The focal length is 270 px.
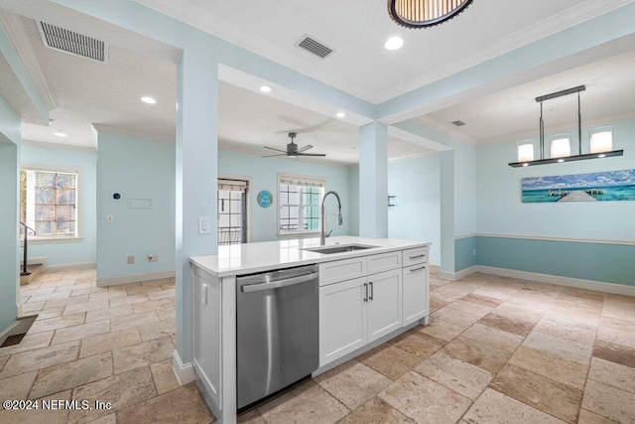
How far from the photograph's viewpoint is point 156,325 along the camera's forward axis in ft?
10.0

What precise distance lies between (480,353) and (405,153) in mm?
5018

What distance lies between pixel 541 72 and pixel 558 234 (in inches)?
148

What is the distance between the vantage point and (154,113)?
3.99 metres

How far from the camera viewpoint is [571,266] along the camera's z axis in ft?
15.2

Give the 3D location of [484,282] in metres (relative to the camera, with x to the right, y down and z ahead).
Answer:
(3.09, 1.30, 4.90)

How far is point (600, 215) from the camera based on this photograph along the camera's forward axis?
436cm

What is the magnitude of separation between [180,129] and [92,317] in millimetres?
2836

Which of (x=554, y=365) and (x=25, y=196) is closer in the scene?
(x=554, y=365)

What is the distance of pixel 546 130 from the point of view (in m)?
4.85

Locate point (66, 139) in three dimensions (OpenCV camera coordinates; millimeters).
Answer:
(-5117, -1479, 5426)

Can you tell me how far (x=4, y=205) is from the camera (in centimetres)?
304

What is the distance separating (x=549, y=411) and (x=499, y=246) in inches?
172

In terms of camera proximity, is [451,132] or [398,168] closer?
[451,132]

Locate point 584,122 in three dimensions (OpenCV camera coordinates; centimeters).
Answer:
(449, -150, 446)

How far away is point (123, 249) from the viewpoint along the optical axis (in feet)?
15.7

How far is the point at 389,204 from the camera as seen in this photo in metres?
7.30

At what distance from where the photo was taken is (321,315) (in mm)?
2002

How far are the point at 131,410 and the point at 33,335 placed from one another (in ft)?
6.83

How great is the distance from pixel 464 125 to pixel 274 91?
11.8 ft

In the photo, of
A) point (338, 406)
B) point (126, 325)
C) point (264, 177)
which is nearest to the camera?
point (338, 406)

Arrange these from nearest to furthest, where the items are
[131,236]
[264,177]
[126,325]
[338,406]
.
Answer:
[338,406]
[126,325]
[131,236]
[264,177]

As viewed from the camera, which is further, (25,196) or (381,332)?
(25,196)
